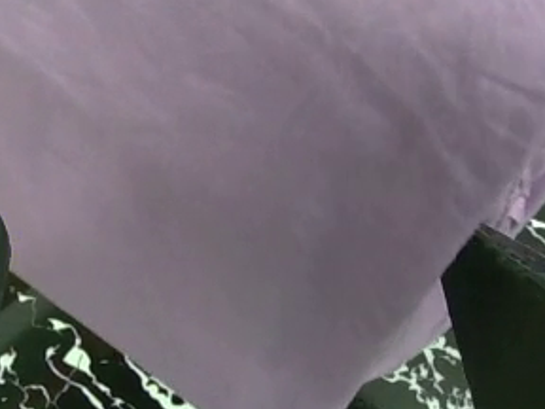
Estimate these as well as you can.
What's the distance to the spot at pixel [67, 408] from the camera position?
approximately 49.2 cm
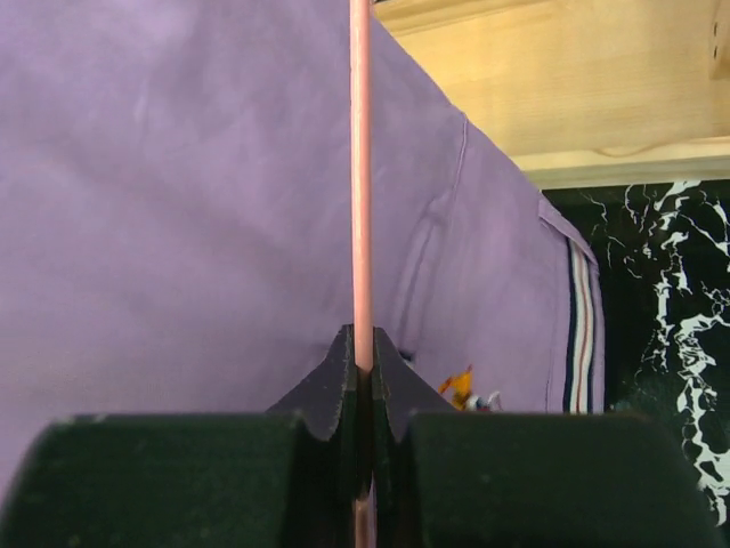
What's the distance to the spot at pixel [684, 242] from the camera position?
approximately 39.8 cm
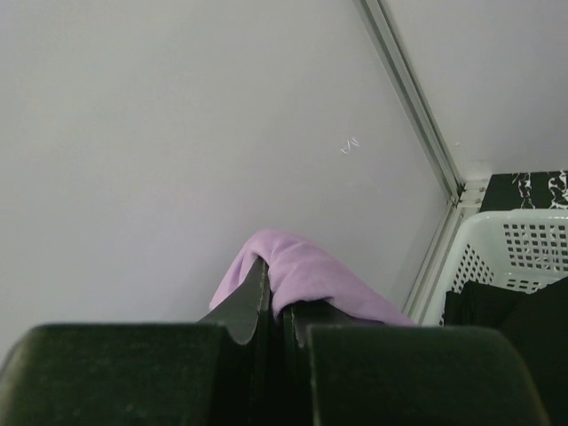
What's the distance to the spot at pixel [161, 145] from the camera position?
approximately 33.7 cm
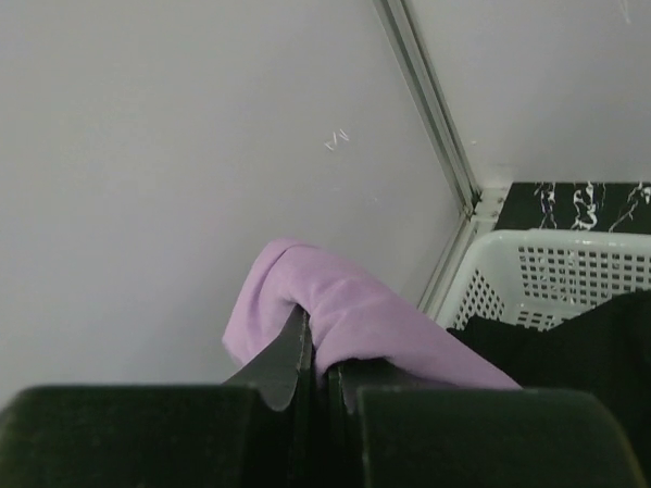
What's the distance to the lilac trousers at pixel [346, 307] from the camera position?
approximately 11.1 cm
